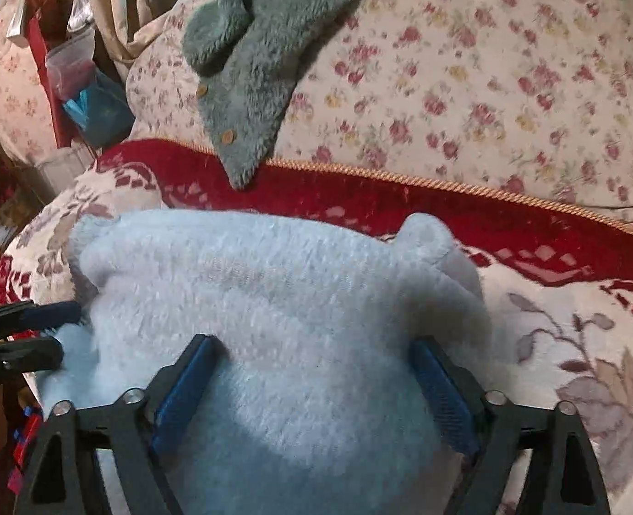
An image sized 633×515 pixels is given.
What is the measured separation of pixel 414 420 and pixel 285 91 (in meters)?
0.43

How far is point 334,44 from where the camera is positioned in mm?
333

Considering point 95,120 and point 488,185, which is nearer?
point 488,185

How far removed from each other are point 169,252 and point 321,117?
0.32 m

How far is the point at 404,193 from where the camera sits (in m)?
0.34

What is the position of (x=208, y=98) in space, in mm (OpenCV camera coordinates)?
(-194, -289, 425)

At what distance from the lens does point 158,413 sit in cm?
6.3

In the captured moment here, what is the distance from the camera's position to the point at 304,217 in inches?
15.19

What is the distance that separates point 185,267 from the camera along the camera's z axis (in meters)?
0.13

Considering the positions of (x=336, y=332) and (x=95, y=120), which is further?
(x=95, y=120)

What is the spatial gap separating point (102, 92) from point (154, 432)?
1.04 meters

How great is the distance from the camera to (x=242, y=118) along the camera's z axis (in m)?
0.39

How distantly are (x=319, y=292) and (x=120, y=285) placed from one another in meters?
0.12

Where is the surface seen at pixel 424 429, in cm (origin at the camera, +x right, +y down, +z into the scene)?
(4.3, 6.8, 9.1)

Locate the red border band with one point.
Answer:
(408,207)

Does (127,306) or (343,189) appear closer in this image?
(127,306)

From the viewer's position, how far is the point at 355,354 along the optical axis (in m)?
0.10

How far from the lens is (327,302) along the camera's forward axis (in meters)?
0.11

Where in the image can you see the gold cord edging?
(454, 186)
